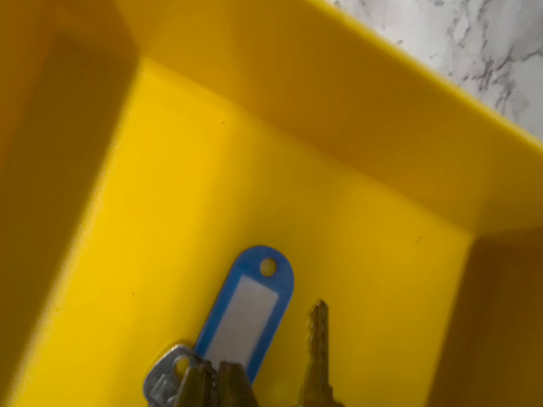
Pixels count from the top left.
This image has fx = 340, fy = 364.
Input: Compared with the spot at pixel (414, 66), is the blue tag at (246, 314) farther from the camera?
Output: Yes
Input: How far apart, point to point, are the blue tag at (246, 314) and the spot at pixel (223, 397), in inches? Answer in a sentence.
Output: The straight-line distance between the blue tag at (246, 314) and the spot at pixel (223, 397) is 1.3 in.
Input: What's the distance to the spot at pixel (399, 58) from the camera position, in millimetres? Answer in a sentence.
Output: The spot at pixel (399, 58) lies at roughly 67 mm from the camera.
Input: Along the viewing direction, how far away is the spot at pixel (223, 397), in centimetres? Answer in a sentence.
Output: The depth of the spot at pixel (223, 397) is 7.9 cm.
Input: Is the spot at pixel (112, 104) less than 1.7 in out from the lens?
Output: No
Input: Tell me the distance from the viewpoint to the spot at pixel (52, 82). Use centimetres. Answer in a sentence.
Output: The distance between the lens and the spot at pixel (52, 82) is 8.6 cm.
